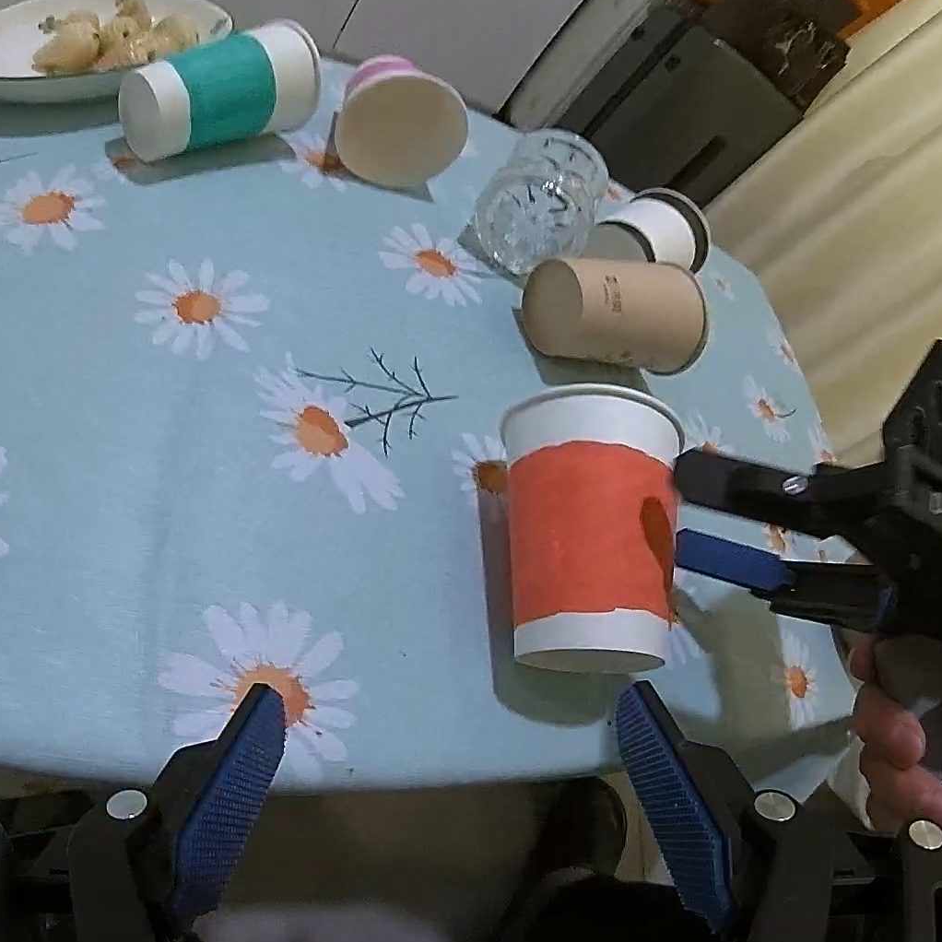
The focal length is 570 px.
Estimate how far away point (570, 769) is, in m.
0.206
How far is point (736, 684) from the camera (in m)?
0.272
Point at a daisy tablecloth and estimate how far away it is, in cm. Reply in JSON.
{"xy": [84, 411], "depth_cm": 16.3}
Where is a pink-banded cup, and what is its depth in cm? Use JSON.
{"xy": [402, 121], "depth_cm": 24.7}
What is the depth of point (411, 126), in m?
0.252
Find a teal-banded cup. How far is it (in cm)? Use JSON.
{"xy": [222, 98], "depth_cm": 19.2}
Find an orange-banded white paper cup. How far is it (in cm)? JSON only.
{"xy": [591, 531], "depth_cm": 17.8}
